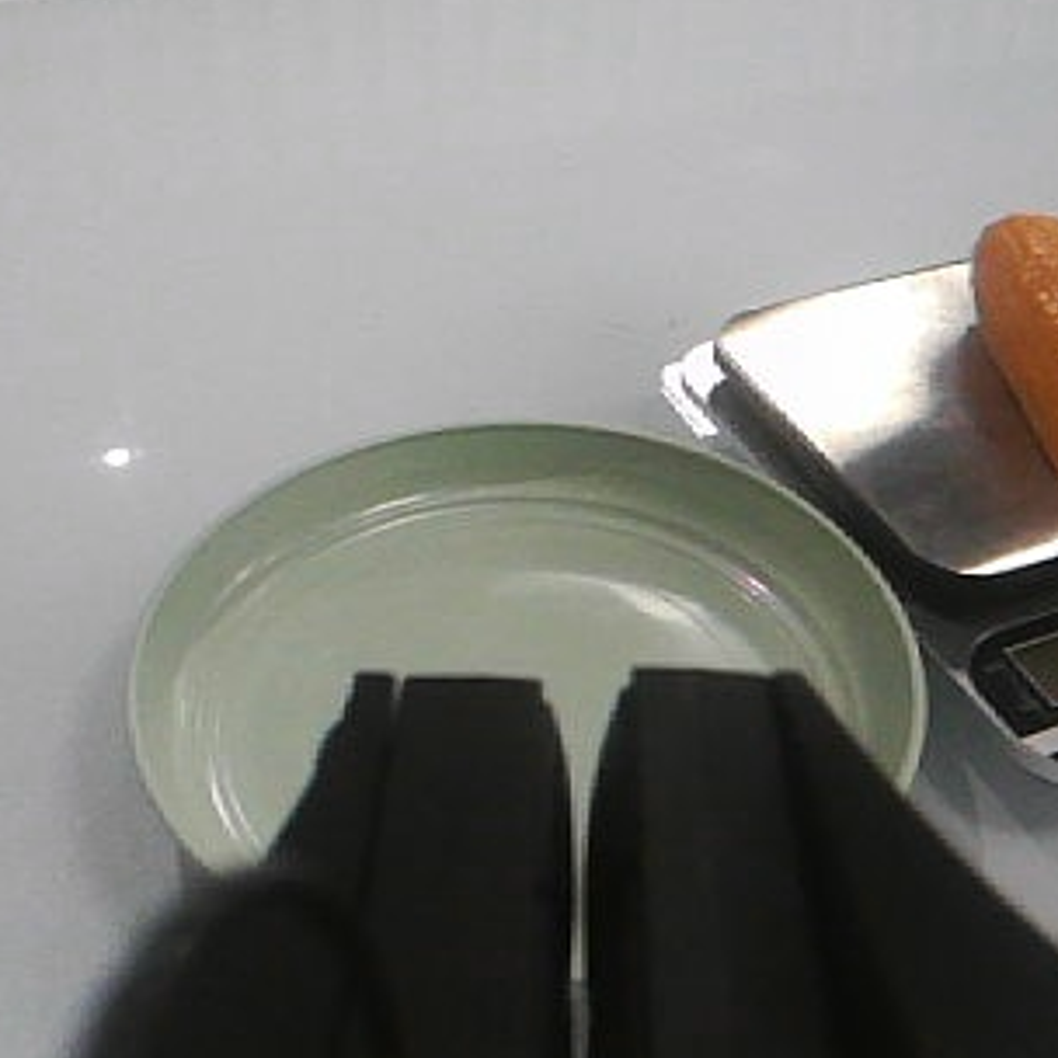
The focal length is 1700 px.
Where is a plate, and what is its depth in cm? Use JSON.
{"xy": [562, 555], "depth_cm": 49.6}
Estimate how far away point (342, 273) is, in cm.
63.9
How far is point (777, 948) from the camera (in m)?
0.087
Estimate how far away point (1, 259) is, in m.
0.641
